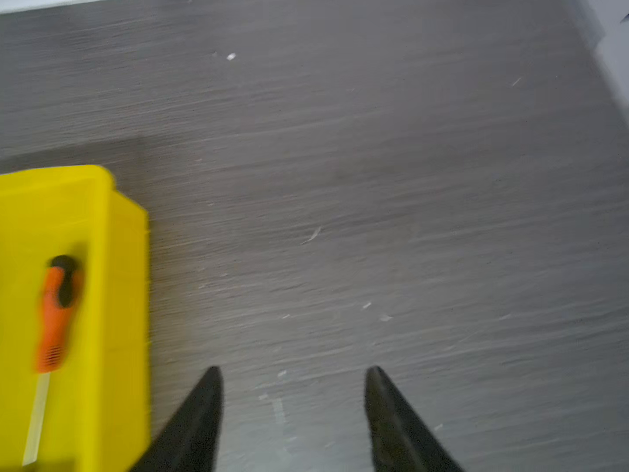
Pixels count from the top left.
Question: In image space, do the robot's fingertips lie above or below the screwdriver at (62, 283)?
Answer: below

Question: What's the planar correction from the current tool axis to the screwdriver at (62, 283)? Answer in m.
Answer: left by 0.19 metres and down by 0.07 metres

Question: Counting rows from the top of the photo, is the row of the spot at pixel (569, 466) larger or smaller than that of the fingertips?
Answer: larger

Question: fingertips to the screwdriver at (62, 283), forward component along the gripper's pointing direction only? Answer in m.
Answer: 0.13 metres

